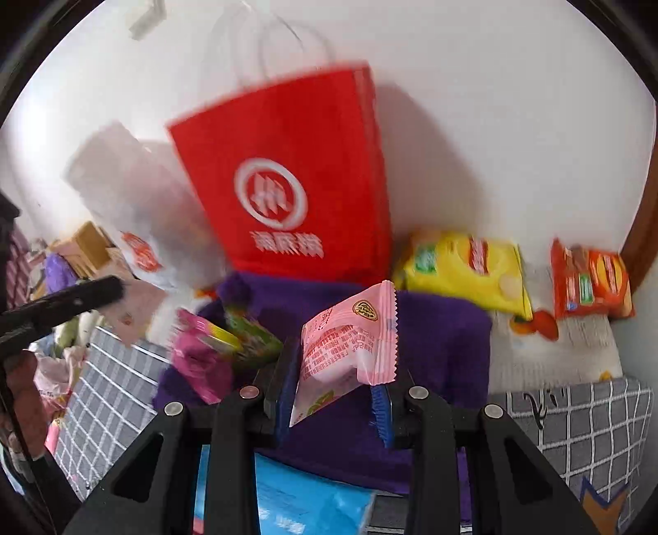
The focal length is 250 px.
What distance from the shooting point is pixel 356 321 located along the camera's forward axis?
0.10 m

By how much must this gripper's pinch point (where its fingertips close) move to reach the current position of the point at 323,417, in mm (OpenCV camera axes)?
(-12, 99, 94)

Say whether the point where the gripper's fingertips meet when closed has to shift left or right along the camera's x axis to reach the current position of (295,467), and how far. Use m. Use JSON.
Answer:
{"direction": "left", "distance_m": 0.032}

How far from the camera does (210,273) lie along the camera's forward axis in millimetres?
377

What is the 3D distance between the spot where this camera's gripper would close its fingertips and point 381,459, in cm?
14.0

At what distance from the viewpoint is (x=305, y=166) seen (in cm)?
21.2

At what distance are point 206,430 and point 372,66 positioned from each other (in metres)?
0.33

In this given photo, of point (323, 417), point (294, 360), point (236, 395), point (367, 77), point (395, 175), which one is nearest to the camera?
point (236, 395)

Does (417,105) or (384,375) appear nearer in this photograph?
(384,375)

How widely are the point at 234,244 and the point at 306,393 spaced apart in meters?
0.28

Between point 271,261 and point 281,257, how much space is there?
0.067 feet

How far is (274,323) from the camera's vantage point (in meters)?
0.32

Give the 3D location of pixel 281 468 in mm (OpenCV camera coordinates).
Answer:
(-40, 142, 149)

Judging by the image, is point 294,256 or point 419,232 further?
point 419,232

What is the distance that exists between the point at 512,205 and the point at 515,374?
0.22 m

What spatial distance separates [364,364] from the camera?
87mm

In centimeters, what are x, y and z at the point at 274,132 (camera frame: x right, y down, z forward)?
(-5.3, -13.0, 19.3)

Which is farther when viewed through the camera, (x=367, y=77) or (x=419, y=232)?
(x=419, y=232)

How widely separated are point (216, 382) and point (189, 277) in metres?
0.21

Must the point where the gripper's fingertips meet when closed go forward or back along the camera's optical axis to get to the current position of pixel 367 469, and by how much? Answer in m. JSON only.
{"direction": "forward", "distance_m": 0.047}

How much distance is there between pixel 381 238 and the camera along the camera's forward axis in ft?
0.87

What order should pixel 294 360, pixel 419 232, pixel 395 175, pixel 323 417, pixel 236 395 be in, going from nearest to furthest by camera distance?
1. pixel 236 395
2. pixel 294 360
3. pixel 323 417
4. pixel 395 175
5. pixel 419 232

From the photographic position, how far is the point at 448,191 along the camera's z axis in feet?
0.98

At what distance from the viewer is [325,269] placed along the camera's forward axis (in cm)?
30.4

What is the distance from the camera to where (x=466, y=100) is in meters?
0.20

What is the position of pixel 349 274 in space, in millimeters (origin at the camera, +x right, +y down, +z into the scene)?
(17, -6, 296)

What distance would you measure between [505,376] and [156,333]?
497 mm
